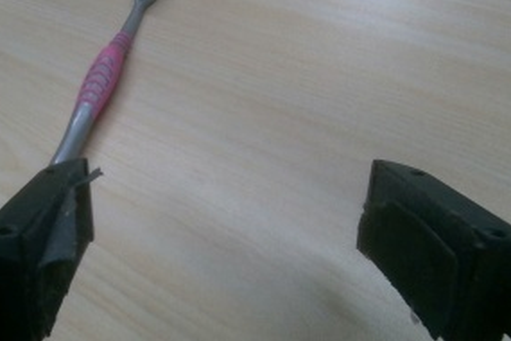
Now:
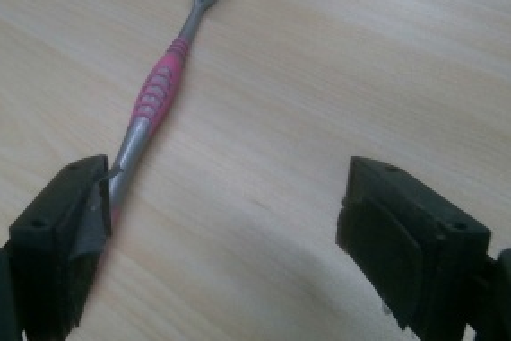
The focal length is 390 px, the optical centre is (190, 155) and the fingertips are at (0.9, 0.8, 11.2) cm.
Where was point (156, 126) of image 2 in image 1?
[100, 110]
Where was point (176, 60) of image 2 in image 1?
[118, 51]
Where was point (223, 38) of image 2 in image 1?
[164, 31]
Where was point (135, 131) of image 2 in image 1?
[77, 116]
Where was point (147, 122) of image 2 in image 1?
[90, 107]
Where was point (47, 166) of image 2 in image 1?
[1, 158]
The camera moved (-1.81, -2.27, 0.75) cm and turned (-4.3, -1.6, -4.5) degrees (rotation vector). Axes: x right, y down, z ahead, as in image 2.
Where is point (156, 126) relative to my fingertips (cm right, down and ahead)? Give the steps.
Same point in image 1: (100, 110)
Lens distortion: small
With the camera's turn undone = (100, 110) rotated by (4.3, 1.6, 4.5) degrees = (115, 74)
Parallax in y = 74 - 126 = -52 px
Pixels from centre = 74 - 155 = -81 px
Depth = (focal length * move down - pixels from centre * move ahead) / parallax = (390 * (-2.27) - (-81) * 0.75) / (-52) = (-885.3 - (-60.75)) / (-52) = -824.55 / (-52) = 15.9 cm
Right of the camera = (x - centre x) * depth / focal length = (156 - 190) * 15.9 / 390 = -1.4 cm
Down from the camera = (y - centre y) * depth / focal length = (126 - 155) * 15.9 / 390 = -1.2 cm
Offset = (right, down, depth) - fingertips = (-1.4, -1.2, 15.9) - (0.9, 0.8, 11.2) = (-2.3, -2.0, 4.7) cm
If I closed now, would that point be between the fingertips? no
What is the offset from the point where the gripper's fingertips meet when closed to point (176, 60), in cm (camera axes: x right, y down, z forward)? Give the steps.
Same point in image 1: (118, 51)
Lens distortion: small
With the camera's turn undone = (118, 51) rotated by (4.3, 1.6, 4.5) degrees = (137, 14)
Parallax in y = 14 - 60 = -46 px
Pixels from centre = 14 - 155 = -141 px
Depth = (focal length * move down - pixels from centre * move ahead) / parallax = (390 * (-2.27) - (-141) * 0.75) / (-46) = (-885.3 - (-105.75)) / (-46) = -779.55 / (-46) = 16.9 cm
Right of the camera = (x - centre x) * depth / focal length = (176 - 190) * 16.9 / 390 = -0.6 cm
Down from the camera = (y - centre y) * depth / focal length = (60 - 155) * 16.9 / 390 = -4.1 cm
Offset = (right, down, depth) - fingertips = (-0.6, -4.1, 16.9) - (0.9, 0.8, 11.2) = (-1.5, -4.9, 5.7) cm
If I closed now, would that point be between the fingertips? no
